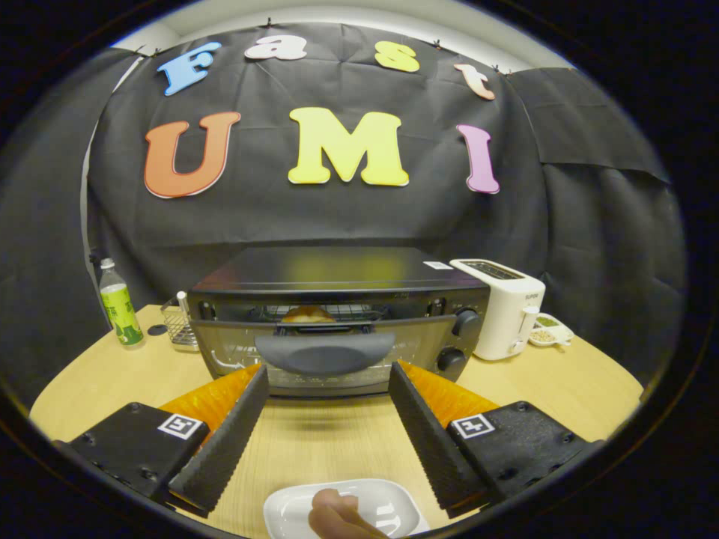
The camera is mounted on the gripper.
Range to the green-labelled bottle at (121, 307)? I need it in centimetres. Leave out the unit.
27.6
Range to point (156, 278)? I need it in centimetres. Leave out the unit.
51.6
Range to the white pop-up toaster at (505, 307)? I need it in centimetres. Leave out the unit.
32.8
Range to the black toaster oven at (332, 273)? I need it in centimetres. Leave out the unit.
26.1
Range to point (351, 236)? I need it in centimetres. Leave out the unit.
63.3
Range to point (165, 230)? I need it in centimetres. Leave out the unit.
50.1
